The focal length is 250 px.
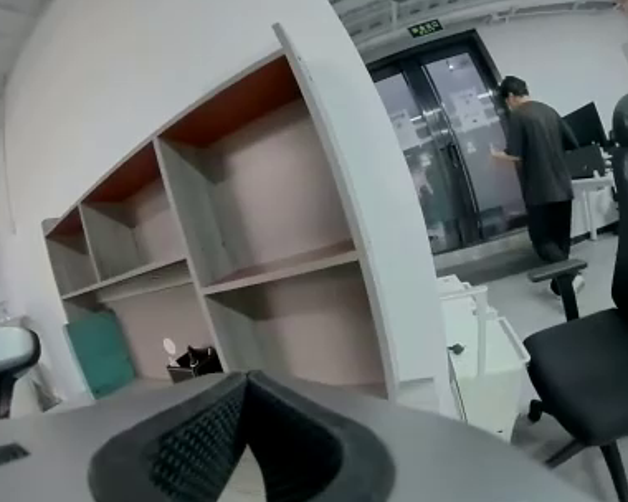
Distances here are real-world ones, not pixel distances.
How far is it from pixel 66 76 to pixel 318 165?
3.517 ft

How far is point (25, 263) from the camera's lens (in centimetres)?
84.3

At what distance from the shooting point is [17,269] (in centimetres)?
91.1

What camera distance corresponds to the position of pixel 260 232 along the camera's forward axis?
1.524 feet

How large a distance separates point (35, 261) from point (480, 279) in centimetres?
382.3

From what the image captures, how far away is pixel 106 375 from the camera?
0.555m

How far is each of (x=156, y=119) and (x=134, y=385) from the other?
780mm

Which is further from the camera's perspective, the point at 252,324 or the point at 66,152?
the point at 66,152

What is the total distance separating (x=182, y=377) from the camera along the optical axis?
43.3cm

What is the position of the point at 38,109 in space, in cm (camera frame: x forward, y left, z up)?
(62.3, 122.3, 69.4)

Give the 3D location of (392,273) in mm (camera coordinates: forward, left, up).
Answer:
(422, -130, -36)

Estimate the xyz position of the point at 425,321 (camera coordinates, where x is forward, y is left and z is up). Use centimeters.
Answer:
(42.3, -19.3, -11.7)

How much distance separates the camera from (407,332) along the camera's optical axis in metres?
0.432

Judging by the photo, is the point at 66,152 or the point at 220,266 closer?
the point at 220,266

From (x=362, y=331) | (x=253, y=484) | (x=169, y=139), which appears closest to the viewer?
(x=253, y=484)

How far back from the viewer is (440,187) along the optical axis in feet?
9.317

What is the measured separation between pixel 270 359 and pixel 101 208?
55.2cm

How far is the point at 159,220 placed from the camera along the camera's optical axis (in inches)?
20.63

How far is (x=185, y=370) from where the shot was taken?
42.6 centimetres

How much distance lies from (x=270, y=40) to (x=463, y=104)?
123.24 inches

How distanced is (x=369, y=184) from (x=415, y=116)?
298.8cm

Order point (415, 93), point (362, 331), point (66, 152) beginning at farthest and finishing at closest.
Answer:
1. point (415, 93)
2. point (66, 152)
3. point (362, 331)

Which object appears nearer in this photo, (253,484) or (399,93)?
(253,484)
